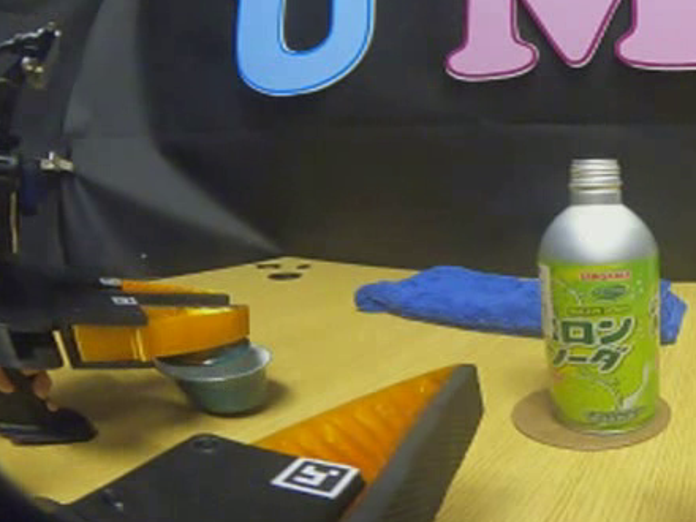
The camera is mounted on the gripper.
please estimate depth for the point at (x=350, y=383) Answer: 41.4 cm.
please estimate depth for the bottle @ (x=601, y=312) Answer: 23.2 cm.
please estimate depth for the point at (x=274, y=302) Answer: 68.8 cm.
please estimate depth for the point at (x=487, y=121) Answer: 60.1 cm.
